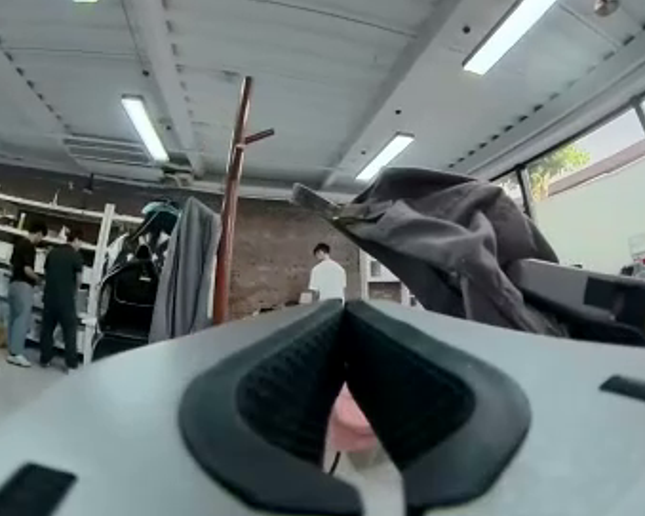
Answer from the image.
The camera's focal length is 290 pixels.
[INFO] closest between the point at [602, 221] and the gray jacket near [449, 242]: the gray jacket near [449, 242]
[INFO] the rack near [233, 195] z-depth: 2.2 ft
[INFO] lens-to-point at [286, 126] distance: 9.8 ft
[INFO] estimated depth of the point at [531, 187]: 10.3 ft
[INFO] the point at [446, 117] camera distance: 9.0 ft
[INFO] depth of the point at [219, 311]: 2.1 ft
